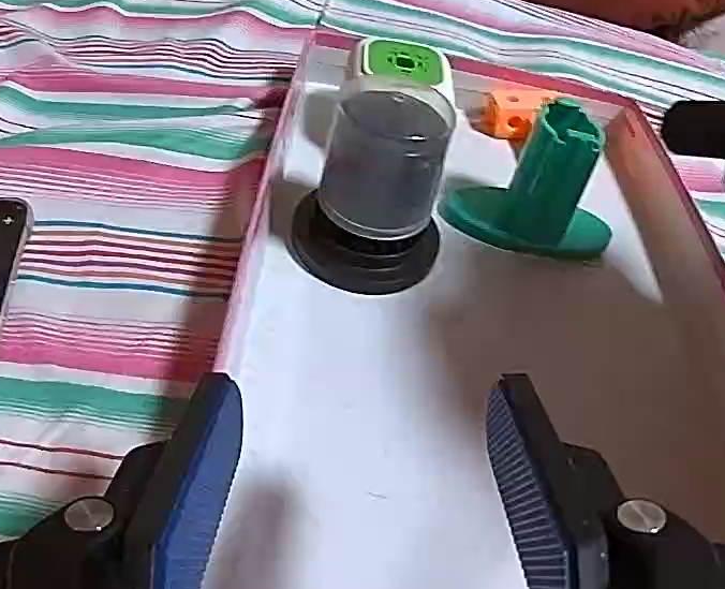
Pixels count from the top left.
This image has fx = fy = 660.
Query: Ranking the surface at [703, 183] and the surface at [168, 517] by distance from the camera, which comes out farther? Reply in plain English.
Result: Of the two, the surface at [703, 183] and the surface at [168, 517], the farther is the surface at [703, 183].
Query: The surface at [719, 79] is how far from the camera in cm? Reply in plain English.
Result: From the lens, the surface at [719, 79] is about 46.3 centimeters away.
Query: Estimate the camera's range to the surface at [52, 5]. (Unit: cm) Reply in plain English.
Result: The camera's distance to the surface at [52, 5] comes out to 36.8 centimeters.
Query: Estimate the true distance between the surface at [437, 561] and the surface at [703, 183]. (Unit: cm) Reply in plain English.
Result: The surface at [437, 561] and the surface at [703, 183] are 28.6 centimeters apart.
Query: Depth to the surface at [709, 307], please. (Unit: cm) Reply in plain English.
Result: In camera coordinates, the surface at [709, 307] has a depth of 24.9 centimeters.
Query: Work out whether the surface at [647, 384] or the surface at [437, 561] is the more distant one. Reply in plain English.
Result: Out of the surface at [647, 384] and the surface at [437, 561], the one further from the camera is the surface at [647, 384].
